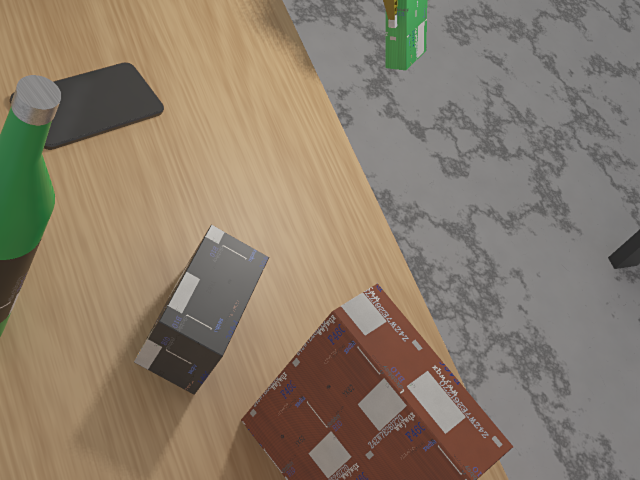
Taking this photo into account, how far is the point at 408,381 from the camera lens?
2.771ft

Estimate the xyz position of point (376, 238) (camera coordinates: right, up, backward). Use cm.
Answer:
(6.4, 0.2, -120.8)

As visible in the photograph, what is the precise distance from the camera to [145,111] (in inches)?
45.52

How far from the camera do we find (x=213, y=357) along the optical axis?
0.943 metres

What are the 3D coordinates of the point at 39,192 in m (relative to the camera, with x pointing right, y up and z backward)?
(-0.205, 0.035, -0.784)

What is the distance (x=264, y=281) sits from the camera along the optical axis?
1105 millimetres

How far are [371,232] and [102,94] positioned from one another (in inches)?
13.08

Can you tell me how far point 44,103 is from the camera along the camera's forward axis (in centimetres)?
71.8

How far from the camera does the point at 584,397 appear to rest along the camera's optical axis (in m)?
2.192

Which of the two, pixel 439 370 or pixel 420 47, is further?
pixel 420 47

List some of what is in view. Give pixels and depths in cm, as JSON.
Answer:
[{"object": "phone", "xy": [100, 104], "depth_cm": 113.5}]

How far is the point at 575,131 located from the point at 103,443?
6.605 ft

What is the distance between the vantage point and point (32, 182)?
2.536 feet

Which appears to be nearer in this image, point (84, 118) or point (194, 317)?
point (194, 317)

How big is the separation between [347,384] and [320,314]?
0.796 feet

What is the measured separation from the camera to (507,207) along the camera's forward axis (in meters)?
2.426

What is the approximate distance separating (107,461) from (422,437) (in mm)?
279

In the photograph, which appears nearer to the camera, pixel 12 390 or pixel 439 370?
pixel 439 370
